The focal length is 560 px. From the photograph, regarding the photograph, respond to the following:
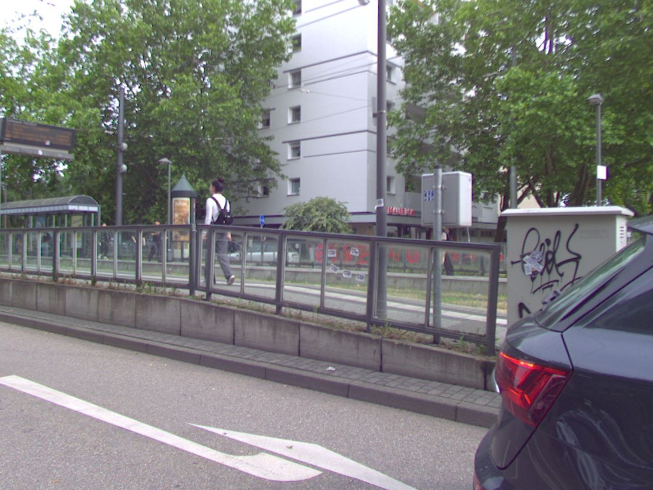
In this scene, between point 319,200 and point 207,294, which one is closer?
point 207,294

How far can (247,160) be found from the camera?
46374 millimetres

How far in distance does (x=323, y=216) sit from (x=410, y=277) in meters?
19.0

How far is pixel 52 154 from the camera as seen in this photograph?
38.4ft

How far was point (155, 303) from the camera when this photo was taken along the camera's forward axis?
24.2 ft

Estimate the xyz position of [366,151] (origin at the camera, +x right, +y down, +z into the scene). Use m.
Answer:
(2.74, -6.43, 39.68)

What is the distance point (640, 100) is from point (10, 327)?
2812 centimetres

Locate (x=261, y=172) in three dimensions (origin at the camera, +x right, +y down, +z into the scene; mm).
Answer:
(-4875, -5245, 40953)

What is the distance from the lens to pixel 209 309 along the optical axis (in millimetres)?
6771

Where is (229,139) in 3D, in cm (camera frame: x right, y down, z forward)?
(-724, -767, 4093)

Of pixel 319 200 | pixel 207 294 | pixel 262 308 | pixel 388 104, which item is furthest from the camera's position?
pixel 319 200

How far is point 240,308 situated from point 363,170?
3390 cm

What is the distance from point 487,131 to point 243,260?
34.0 metres

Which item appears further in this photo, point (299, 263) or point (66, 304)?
point (299, 263)

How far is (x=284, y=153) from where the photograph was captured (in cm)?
4397

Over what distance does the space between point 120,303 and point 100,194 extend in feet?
131

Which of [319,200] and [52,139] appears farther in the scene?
[319,200]

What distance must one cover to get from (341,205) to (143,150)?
48.2ft

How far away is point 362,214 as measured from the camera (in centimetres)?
3980

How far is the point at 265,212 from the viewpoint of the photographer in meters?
45.2

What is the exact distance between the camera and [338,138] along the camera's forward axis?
134 ft

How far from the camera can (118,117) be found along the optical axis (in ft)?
142

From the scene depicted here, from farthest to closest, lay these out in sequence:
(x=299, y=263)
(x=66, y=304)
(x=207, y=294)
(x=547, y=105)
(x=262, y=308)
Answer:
1. (x=547, y=105)
2. (x=299, y=263)
3. (x=66, y=304)
4. (x=207, y=294)
5. (x=262, y=308)
